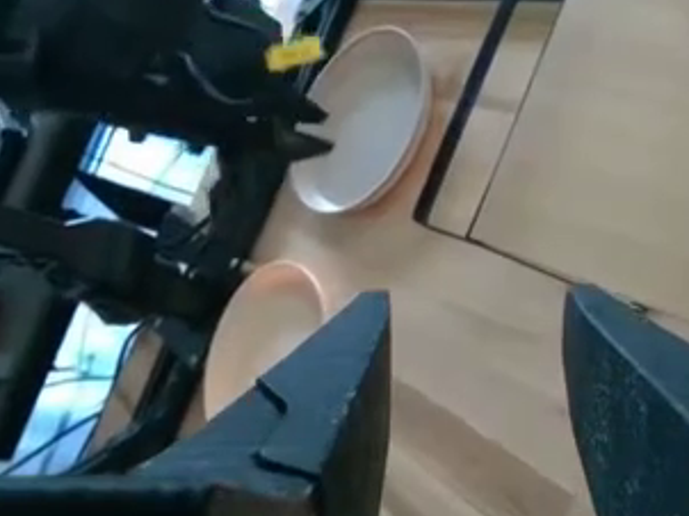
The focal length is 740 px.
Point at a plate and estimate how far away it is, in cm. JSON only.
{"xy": [375, 85], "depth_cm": 73.0}
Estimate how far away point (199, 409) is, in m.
0.763
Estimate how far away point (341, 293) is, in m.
0.663
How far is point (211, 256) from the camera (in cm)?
78.0
